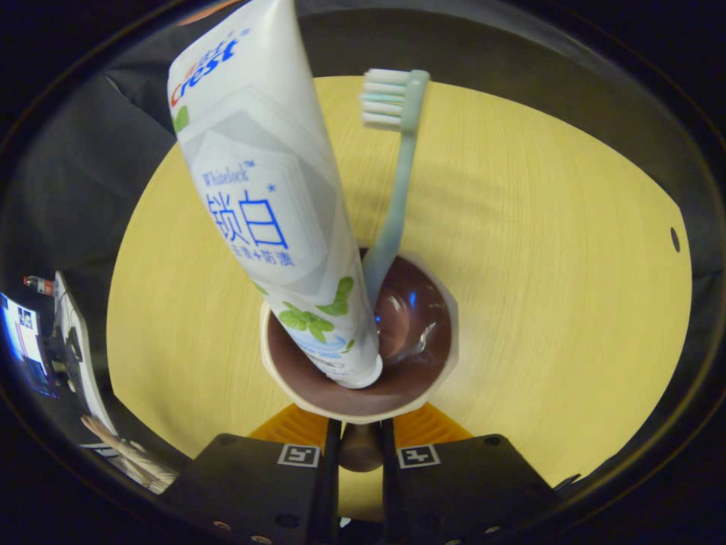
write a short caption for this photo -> a gripper holds a cup with a toothbrush and a tube of crest toothpaste in it.
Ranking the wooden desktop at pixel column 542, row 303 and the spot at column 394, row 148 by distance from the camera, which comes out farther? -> The spot at column 394, row 148.
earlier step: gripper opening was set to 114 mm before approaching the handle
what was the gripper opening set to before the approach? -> it was set to 114 mm.
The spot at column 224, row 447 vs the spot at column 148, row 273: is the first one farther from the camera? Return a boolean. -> False
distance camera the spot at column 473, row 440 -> About 6.3 centimetres.
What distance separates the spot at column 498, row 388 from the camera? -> About 18.2 centimetres.
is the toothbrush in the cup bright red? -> no, it's pale green
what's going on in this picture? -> a gripper with orange and black fingers is at a cup holding toothpaste and a toothbrush, over a light wood-look table.
